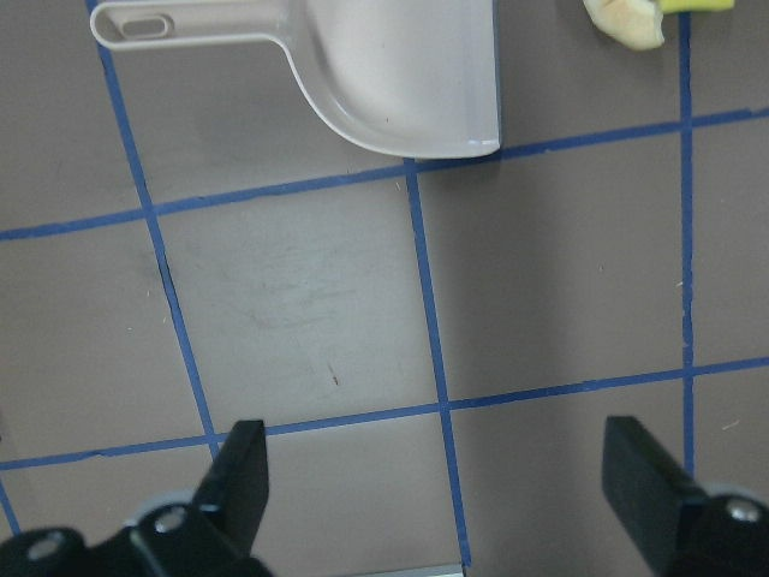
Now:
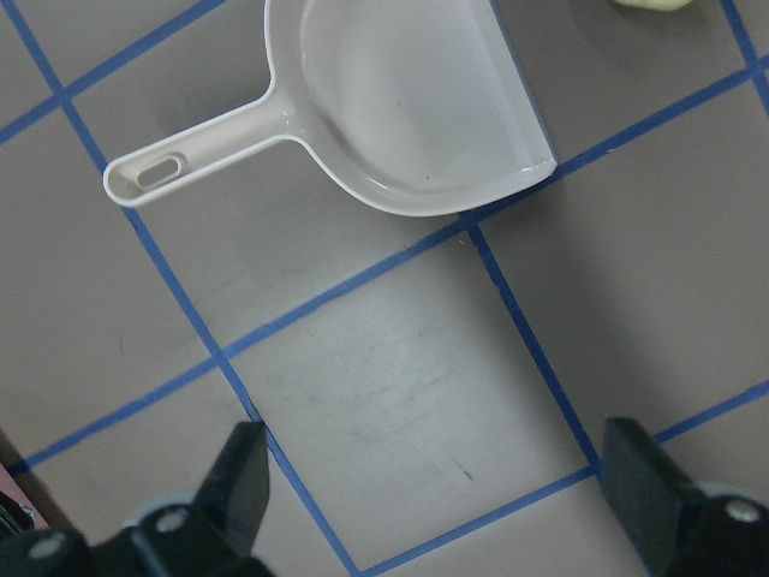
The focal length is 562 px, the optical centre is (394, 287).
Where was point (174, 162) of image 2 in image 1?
[162, 24]
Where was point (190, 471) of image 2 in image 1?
[91, 303]
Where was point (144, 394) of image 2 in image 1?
[68, 221]
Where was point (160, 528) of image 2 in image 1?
on the gripper
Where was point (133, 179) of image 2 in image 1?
[119, 25]
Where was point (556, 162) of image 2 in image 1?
[500, 146]
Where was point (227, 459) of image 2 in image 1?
on the gripper
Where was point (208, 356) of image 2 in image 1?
[138, 207]
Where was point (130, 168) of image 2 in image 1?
[118, 14]
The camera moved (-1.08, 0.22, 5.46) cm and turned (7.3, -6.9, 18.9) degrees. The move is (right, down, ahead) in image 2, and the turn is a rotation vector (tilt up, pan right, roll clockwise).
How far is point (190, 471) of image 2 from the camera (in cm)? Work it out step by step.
Same point in image 1: (91, 303)
Lens distortion: small
With the camera's turn undone = (91, 303) rotated by (-7.3, 6.9, -18.9) degrees = (199, 455)
Disparity in y = 455 - 471 = -16 px
Pixels from centre = 455 - 287 = 168 px
Depth = (focal length * move down - pixels from centre * move ahead) / disparity = (562 * 0.22 - 168 * 5.46) / (-16) = (123.64 - 917.28) / (-16) = -793.64 / (-16) = 49.6 cm
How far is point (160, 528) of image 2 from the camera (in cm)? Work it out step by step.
Same point in image 1: it moves with the camera, so can't triangulate
Depth by eye ≈ 9.3 cm
